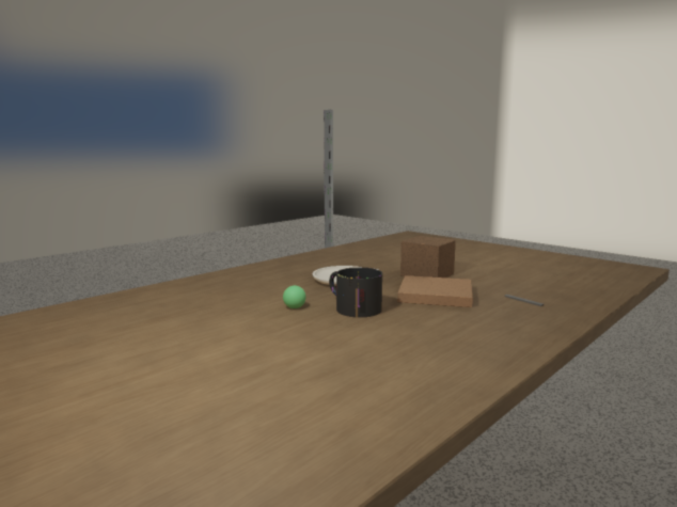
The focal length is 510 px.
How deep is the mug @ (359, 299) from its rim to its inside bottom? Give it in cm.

7 centimeters.

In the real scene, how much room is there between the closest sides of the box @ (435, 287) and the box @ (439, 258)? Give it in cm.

3 centimeters.

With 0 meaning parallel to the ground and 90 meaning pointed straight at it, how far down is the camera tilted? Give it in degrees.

13 degrees.

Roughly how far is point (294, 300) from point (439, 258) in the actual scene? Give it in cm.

36 centimeters.

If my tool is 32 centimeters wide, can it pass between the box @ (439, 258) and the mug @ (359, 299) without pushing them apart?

No.

